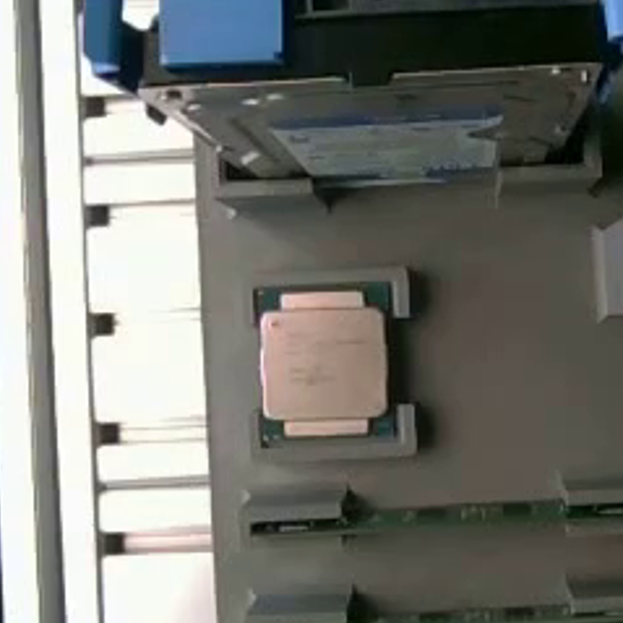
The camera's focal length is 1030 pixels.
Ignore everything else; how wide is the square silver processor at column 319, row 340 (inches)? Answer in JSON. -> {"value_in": 1.7}
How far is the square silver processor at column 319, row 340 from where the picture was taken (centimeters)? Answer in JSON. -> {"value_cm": 35.0}
